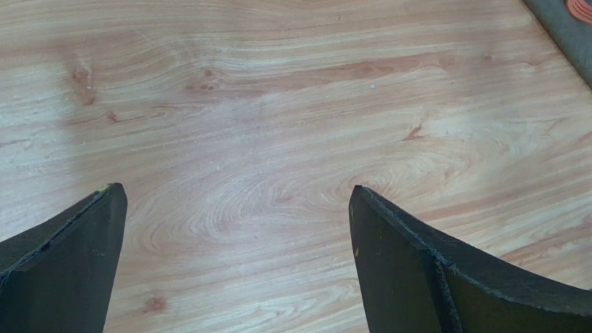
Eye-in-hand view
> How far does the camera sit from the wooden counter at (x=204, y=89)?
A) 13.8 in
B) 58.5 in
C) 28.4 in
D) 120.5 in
A
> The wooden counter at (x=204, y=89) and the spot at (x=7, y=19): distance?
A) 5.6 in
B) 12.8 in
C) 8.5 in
A
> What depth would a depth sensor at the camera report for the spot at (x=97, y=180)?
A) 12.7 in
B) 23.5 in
A
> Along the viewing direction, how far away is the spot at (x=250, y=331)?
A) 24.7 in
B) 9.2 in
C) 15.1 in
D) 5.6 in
C
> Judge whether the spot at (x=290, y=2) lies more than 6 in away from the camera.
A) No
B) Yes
B
